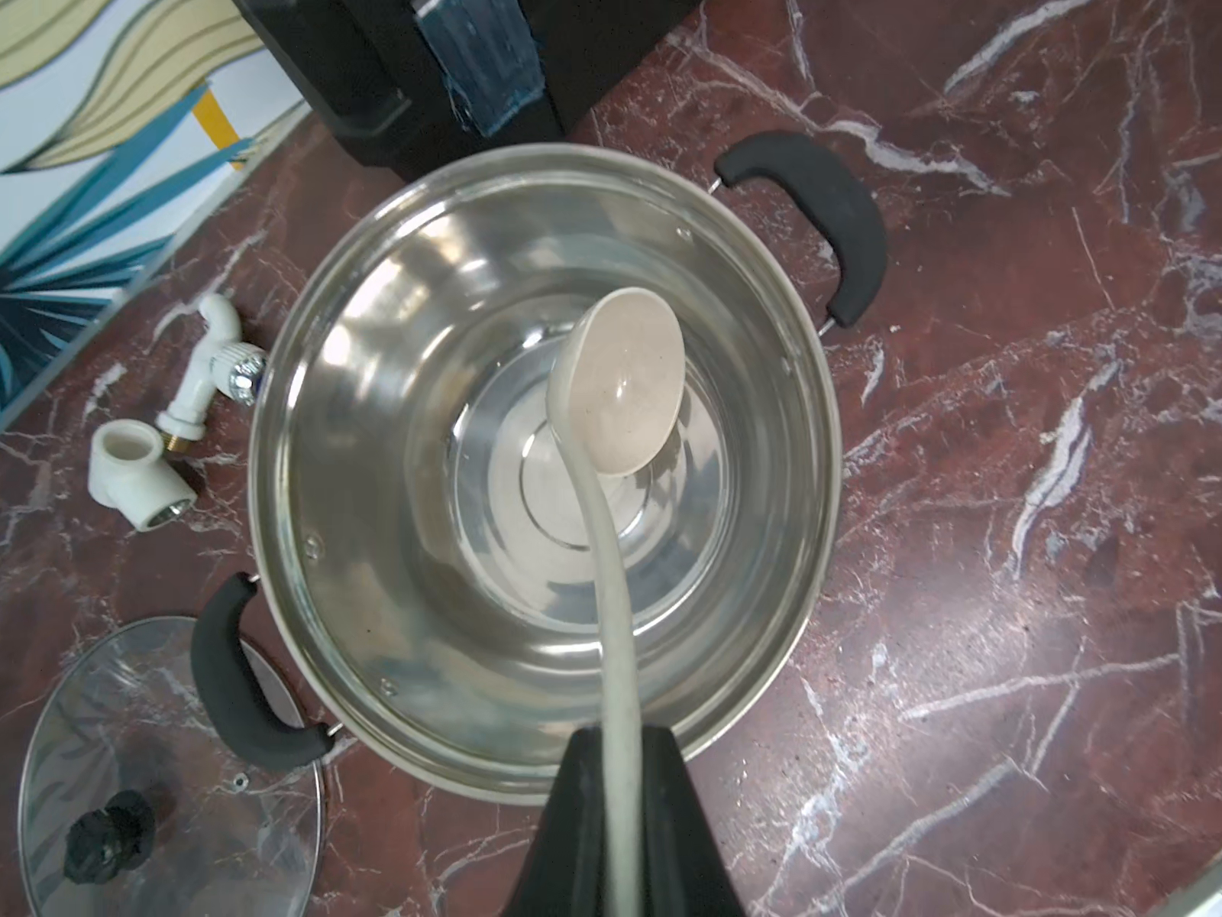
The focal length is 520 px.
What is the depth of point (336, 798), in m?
0.339
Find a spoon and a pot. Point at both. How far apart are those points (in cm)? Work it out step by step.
Spoon: pixel (617, 377), depth ≈ 25.9 cm
Pot: pixel (418, 533), depth ≈ 30.0 cm
Difference across the image ≈ 14.0 cm
Depth difference = 30.0 − 25.9 = 4.1 cm
Distance = √(difference across the image² + depth difference²) = √(14.0² + 4.1²) = 14.6 cm
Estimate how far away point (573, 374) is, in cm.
22.7
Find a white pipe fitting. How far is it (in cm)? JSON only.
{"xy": [134, 482], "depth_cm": 33.9}
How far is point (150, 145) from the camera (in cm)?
37.3
